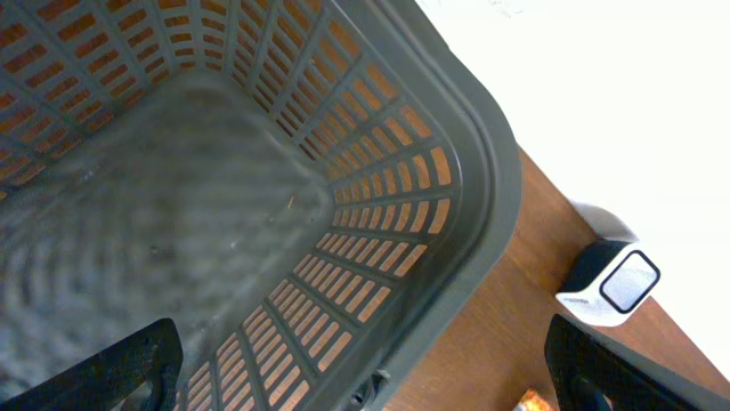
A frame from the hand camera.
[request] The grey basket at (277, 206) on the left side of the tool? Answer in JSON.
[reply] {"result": true}
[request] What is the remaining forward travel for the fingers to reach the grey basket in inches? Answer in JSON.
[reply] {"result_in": 12.1}
